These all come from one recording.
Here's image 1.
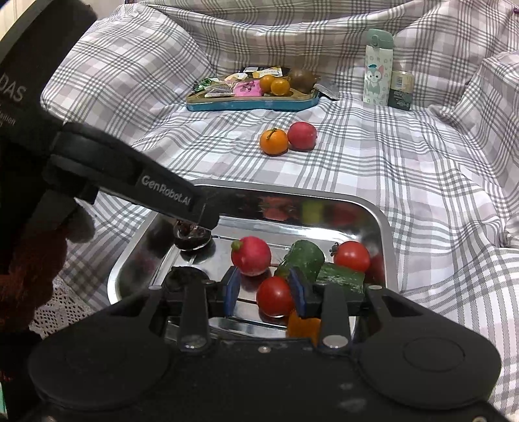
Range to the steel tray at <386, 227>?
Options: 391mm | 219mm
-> 219mm
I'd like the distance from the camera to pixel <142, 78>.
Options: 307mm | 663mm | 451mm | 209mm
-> 451mm
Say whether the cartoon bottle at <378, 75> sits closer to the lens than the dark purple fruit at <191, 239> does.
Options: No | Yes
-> No
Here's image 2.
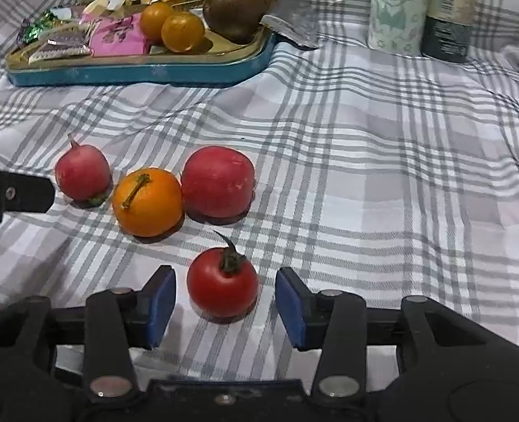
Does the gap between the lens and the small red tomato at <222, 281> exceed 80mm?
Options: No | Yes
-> Yes
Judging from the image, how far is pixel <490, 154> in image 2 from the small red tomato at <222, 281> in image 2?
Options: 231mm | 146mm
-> 231mm
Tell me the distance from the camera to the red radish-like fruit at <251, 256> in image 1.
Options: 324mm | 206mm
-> 206mm
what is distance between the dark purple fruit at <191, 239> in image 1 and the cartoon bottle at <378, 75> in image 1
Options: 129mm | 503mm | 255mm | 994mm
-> 503mm
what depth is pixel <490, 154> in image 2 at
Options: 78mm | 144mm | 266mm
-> 266mm
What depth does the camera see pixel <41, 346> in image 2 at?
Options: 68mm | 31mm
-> 68mm
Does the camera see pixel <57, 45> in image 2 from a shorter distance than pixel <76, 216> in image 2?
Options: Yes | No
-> No
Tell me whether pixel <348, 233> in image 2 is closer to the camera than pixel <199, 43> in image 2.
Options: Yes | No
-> Yes
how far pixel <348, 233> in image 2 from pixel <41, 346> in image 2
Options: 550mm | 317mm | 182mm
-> 182mm
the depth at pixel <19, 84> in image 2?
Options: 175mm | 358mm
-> 358mm
